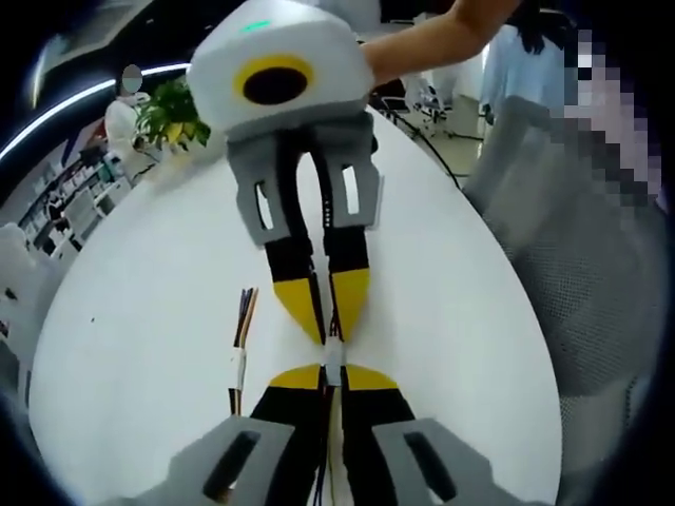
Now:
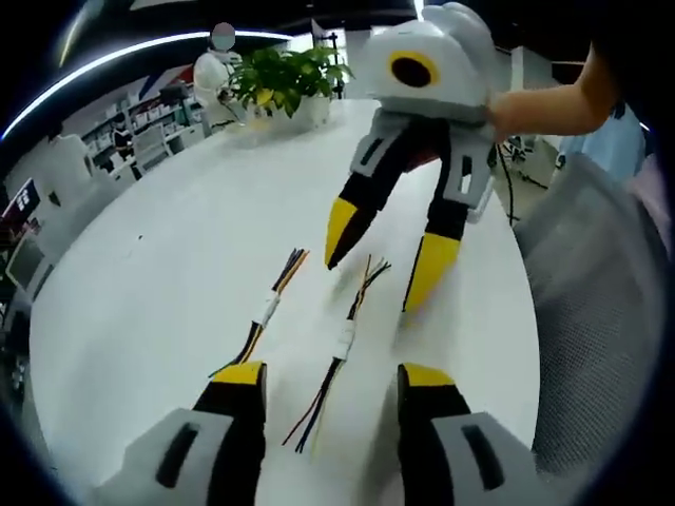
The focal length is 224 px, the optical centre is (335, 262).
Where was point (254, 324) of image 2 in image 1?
[231, 390]
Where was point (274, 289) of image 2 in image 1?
[236, 344]
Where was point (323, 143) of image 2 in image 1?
hidden
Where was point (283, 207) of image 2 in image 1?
[218, 245]
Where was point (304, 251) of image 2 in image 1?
[253, 290]
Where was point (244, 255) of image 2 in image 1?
[195, 313]
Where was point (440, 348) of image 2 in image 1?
[431, 346]
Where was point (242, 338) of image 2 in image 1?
[225, 406]
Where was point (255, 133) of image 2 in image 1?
[177, 169]
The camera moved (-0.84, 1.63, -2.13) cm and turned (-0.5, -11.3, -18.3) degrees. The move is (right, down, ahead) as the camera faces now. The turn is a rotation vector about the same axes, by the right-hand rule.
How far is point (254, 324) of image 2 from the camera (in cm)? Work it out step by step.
Same point in image 1: (231, 390)
Lens distortion: too large to triangulate
Depth by eye: about 16.9 cm
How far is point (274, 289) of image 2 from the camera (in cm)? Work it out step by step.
Same point in image 1: (236, 344)
Lens distortion: too large to triangulate
Depth by eye: about 19.3 cm
